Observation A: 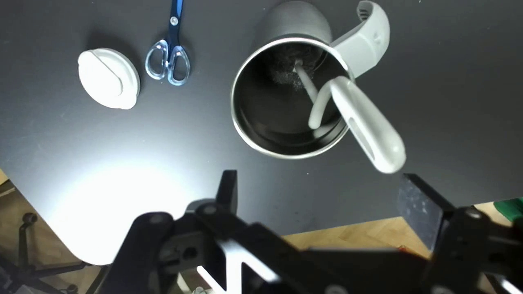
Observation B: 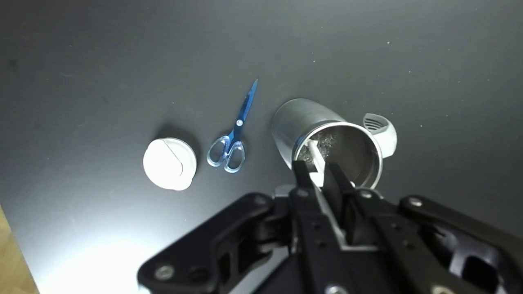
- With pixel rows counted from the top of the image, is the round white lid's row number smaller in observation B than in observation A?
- No
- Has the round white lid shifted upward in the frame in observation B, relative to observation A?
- No
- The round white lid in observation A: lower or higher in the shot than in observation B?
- Higher
